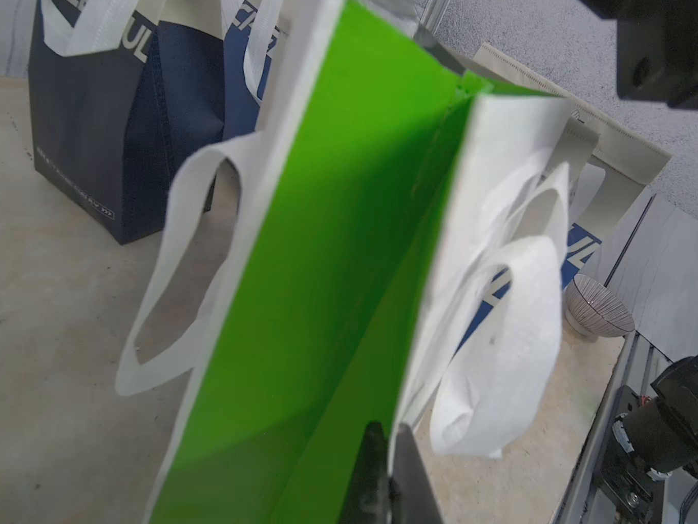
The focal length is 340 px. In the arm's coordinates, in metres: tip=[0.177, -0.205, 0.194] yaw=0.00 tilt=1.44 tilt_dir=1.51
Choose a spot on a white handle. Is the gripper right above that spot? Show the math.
White handle: pixel (272, 2)
Going straight down, the gripper lands: below the picture
Gap right in the picture ≈ -0.133 m
Gap up in the picture ≈ 0.380 m
Picture right, in the arm's axes = (cos(yaw), sin(yaw)) = (cos(0.00), sin(0.00)) = (1.000, 0.000)
Picture up, in the arm's axes = (-sin(yaw), cos(yaw)) = (0.000, 1.000)
Move = gap right * picture right + gap up * picture up = -0.133 * (1.000, 0.000) + 0.380 * (0.000, 1.000) = (-0.133, 0.380) m
New position = tip + move = (0.177, -0.205) + (-0.133, 0.380) = (0.044, 0.175) m
Distance to move = sqrt((-0.133)^2 + 0.380^2) = 0.403 m
Lined up (within 0.02 m)? 0.403 >= 0.02, so no
